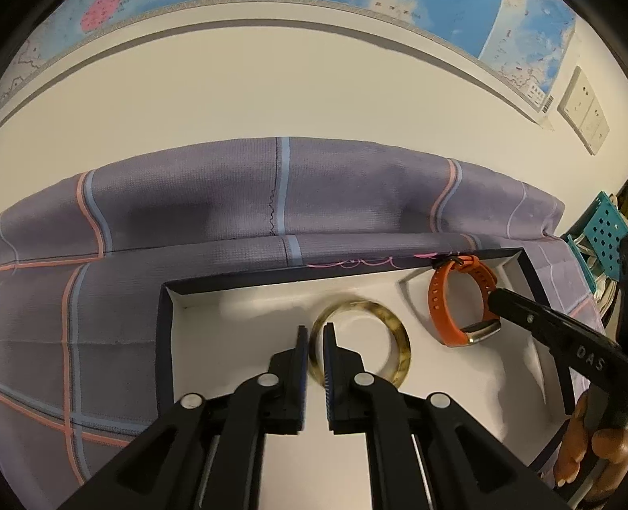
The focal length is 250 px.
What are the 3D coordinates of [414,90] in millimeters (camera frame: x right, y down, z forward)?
(81, -136, 156)

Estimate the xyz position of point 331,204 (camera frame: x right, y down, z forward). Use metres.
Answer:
(0.015, -0.043, 0.209)

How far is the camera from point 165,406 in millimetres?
81

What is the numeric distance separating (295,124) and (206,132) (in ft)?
0.22

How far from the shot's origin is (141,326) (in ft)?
0.39

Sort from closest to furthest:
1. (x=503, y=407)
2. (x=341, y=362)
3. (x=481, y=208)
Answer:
1. (x=341, y=362)
2. (x=503, y=407)
3. (x=481, y=208)

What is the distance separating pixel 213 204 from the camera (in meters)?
0.18

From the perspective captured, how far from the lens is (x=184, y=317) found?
12.6 cm

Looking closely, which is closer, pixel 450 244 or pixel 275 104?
pixel 275 104

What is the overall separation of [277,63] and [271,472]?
0.802 feet

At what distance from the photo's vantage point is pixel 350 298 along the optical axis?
5.93 inches

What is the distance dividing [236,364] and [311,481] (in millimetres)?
79

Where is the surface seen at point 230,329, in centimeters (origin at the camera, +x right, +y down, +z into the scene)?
(-4.8, 4.2, 13.0)

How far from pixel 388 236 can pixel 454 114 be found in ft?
0.46

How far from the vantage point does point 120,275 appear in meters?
0.13

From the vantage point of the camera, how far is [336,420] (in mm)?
63

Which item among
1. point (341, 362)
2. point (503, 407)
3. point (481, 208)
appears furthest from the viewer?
point (481, 208)

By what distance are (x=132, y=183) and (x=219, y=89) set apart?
0.10 metres

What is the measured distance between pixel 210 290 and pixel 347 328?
0.08m

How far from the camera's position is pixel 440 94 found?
15.9 cm

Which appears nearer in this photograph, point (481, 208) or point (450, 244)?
point (450, 244)

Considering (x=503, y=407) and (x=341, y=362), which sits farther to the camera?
(x=503, y=407)

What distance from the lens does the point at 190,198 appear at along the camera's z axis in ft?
0.56
